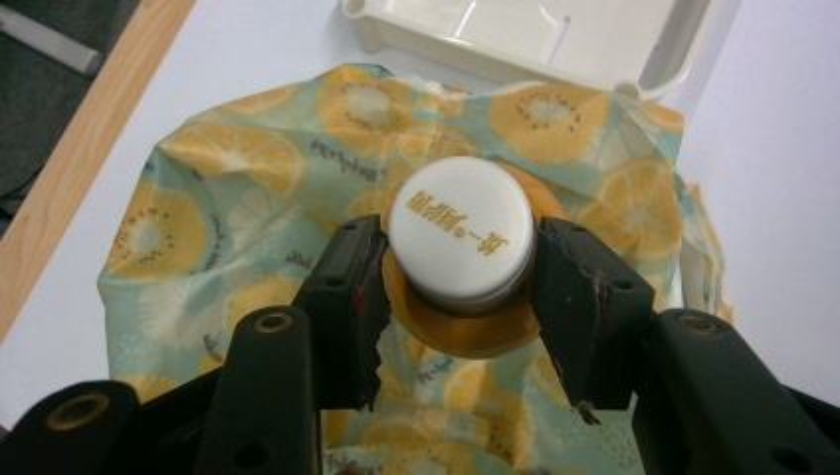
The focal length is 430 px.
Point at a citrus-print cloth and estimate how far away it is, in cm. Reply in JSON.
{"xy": [292, 161], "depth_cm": 17.8}
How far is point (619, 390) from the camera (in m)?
0.076
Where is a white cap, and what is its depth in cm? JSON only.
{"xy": [458, 222], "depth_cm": 7.8}
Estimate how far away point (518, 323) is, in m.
0.100
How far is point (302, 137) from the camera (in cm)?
18.3
